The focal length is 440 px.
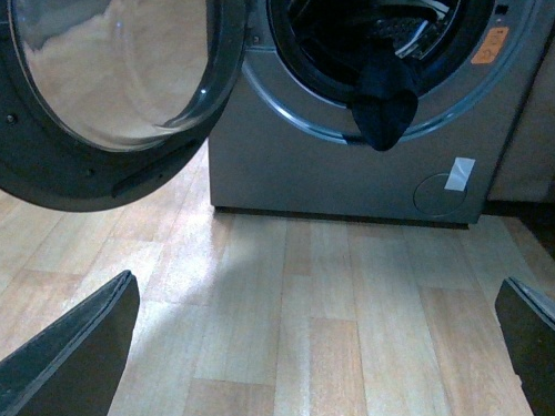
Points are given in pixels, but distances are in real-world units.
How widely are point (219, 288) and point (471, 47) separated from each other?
646mm

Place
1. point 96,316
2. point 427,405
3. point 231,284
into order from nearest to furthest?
point 96,316, point 427,405, point 231,284

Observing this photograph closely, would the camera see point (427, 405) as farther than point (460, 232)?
No

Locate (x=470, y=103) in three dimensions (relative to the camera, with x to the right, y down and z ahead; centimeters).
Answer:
(37.4, -20.3, 86.0)

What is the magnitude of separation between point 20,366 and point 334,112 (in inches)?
33.93

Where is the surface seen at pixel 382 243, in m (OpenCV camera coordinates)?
(0.236, 0.080, 1.000)

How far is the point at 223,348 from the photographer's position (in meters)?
0.739

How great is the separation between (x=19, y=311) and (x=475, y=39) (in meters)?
0.948

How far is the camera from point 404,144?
0.925m

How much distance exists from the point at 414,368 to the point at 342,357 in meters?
0.119

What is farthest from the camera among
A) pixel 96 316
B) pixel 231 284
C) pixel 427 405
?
pixel 231 284

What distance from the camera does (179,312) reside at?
0.798m

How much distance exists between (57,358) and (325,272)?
85.7cm

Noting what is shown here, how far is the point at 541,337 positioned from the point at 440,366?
0.722 metres

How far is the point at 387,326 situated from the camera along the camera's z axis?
80.1 centimetres

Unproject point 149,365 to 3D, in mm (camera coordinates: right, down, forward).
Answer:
(-204, 251, 700)

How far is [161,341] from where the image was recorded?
743 mm

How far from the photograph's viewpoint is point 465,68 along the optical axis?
2.680ft

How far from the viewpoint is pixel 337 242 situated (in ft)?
3.258

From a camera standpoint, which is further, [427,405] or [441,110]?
[441,110]

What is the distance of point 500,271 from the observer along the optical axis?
94.6 cm

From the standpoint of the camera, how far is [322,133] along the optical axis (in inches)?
36.07

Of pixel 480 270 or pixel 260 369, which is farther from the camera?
pixel 480 270
